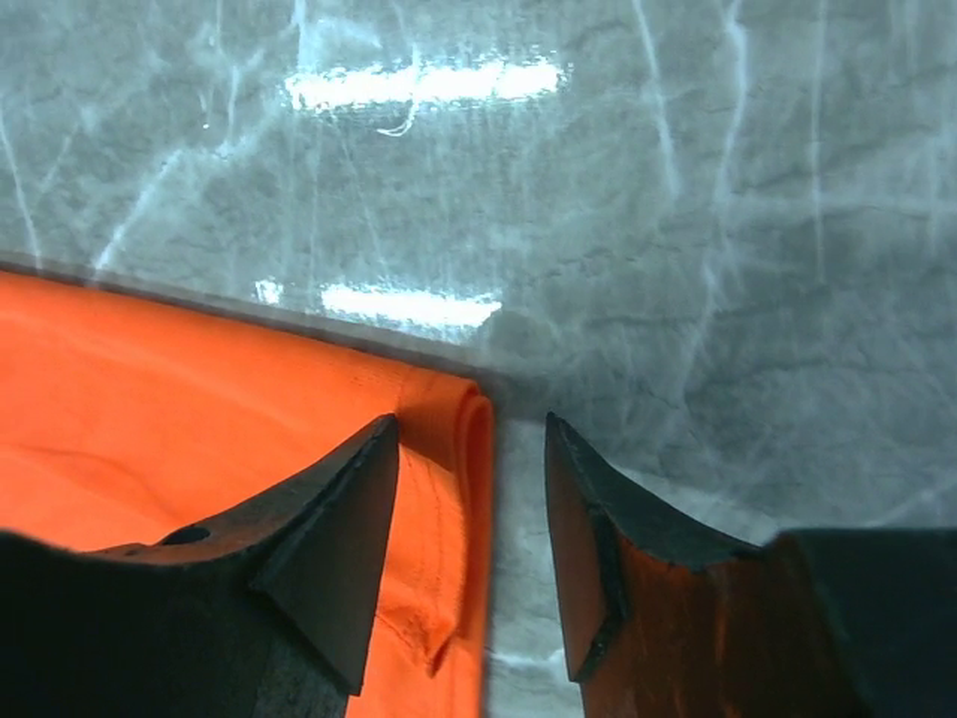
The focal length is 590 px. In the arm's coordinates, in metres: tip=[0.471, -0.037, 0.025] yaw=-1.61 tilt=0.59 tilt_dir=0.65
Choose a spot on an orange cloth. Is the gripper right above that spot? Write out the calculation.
Orange cloth: pixel (151, 415)
Where the gripper would land: (468, 429)
Error right in the picture ≈ -0.127 m
Error up in the picture ≈ -0.027 m (measured parallel to the ground, though from here the point appears above the landing spot)
Picture right, in the arm's axes = (cos(yaw), sin(yaw)) = (cos(-1.61), sin(-1.61)) = (-0.039, -0.999)
Picture up, in the arm's axes = (-sin(yaw), cos(yaw)) = (0.999, -0.039)
Move = error right × picture right + error up × picture up = -0.127 × (-0.039, -0.999) + (-0.027) × (0.999, -0.039) = (-0.022, 0.128) m
New position = tip + move = (0.471, -0.037) + (-0.022, 0.128) = (0.449, 0.091) m
Distance to move = √((-0.022)² + 0.128²) = 0.130 m
Lined up (within 0.02 m)? 0.130 ≥ 0.02, so no
